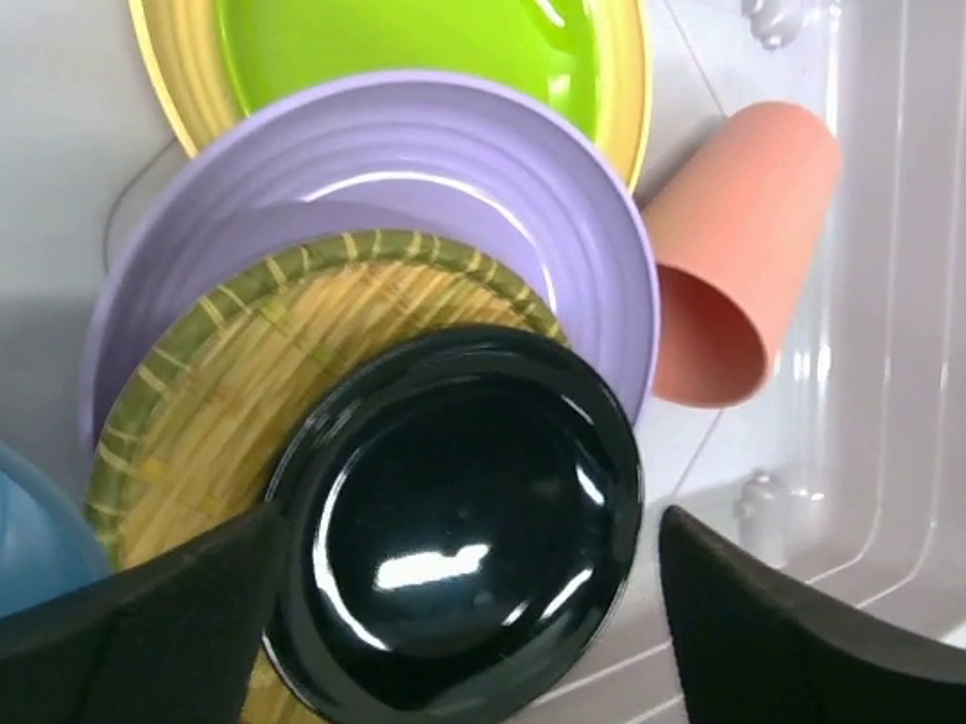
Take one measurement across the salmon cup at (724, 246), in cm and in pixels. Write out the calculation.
True size ≈ 14.6 cm
Edges: (672, 400), (773, 103)
Size in pixels = √((773 − 672)² + (400 − 103)²) = 314 px
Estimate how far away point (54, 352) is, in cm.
20.6
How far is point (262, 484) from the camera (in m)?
0.214
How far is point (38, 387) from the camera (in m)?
0.205
